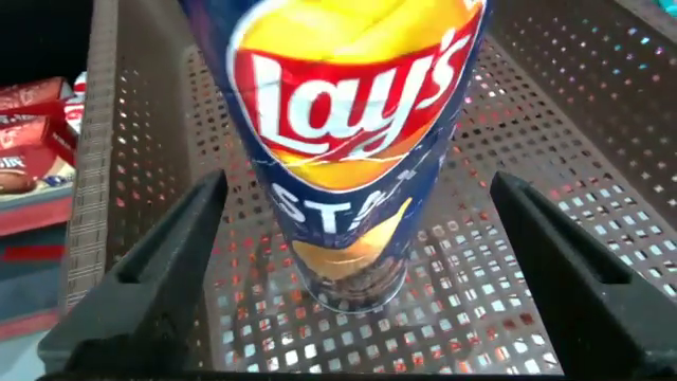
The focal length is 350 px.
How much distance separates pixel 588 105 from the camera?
24.8cm

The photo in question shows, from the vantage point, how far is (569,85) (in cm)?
26.0

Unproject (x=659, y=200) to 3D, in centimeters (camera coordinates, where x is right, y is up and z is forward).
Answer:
(20.0, -0.7, 21.1)

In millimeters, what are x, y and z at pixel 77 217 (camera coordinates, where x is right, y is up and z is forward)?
(-125, -14, 165)

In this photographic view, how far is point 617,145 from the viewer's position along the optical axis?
232mm

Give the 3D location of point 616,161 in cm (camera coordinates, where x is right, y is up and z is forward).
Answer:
(19.1, 1.9, 23.3)

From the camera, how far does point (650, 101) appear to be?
0.212 metres

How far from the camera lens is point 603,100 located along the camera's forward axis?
238mm

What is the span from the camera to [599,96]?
241 mm

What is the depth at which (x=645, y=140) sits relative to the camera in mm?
216

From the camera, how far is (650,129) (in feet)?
0.698

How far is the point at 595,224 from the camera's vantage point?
213 mm
